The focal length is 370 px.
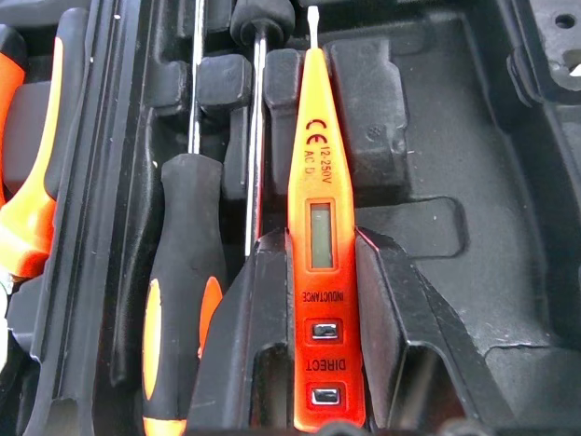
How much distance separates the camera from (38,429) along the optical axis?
3.65 inches

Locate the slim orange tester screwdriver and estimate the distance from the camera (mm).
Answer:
(317,229), 94 mm

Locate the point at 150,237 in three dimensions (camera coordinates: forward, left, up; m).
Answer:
(0.113, 0.043, -0.006)

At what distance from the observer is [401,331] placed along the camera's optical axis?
0.201 ft

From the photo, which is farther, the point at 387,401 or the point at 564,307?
the point at 564,307

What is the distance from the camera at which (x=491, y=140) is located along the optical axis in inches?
4.63

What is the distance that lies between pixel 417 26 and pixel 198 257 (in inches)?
4.40

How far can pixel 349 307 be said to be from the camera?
3.46 inches

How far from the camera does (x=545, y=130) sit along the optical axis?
0.10m

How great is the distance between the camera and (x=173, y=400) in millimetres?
91

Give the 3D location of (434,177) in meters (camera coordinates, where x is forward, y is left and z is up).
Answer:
(0.118, -0.046, 0.013)

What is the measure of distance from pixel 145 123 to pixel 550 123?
12.1cm

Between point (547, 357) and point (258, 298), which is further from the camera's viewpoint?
point (547, 357)

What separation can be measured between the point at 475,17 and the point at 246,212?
0.10 metres

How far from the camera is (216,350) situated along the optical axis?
0.195 feet

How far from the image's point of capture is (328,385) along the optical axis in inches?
3.44

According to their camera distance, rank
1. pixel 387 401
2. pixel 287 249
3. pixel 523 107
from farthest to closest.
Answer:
pixel 523 107 > pixel 287 249 > pixel 387 401

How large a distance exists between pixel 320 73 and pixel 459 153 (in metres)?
0.05
